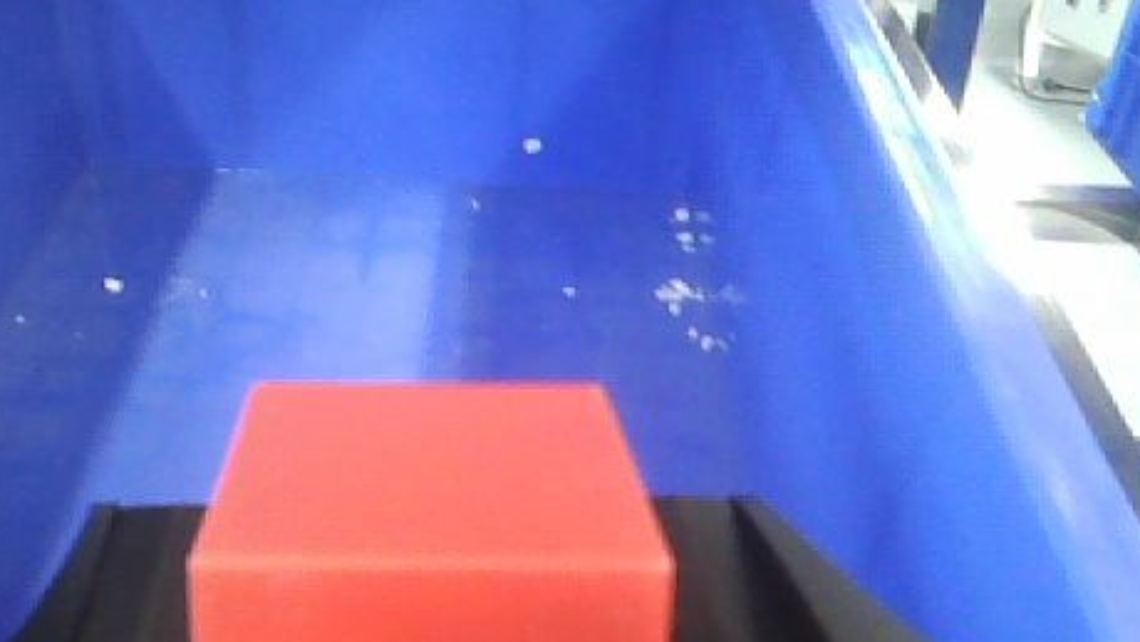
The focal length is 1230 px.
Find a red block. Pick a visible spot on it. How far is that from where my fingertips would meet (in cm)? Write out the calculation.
Where the fingertips would meet: at (420, 557), depth ≈ 12.0 cm
Red block: at (429, 628), depth ≈ 8.2 cm
Forward = object depth - fingertip depth = 8.2 - 12.0 = -3.8 cm
Right of the fingertips ≈ 0.1 cm
Down from the fingertips ≈ -0.5 cm
Total distance = √(forward² + right² + down²) = √((-3.8)² + 0.1² + (-0.5)²) = 3.8 cm
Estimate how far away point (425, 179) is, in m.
0.614
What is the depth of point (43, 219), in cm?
56.7
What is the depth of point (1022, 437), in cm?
24.2
